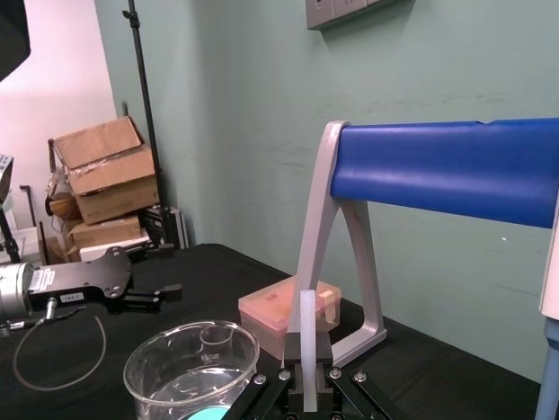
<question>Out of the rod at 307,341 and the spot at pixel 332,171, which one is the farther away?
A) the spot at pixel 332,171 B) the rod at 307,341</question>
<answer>A) the spot at pixel 332,171</answer>
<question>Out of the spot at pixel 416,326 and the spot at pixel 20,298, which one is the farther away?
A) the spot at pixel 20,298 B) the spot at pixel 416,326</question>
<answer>B) the spot at pixel 416,326</answer>
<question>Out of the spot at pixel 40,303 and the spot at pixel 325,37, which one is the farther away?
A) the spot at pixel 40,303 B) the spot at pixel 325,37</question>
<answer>B) the spot at pixel 325,37</answer>
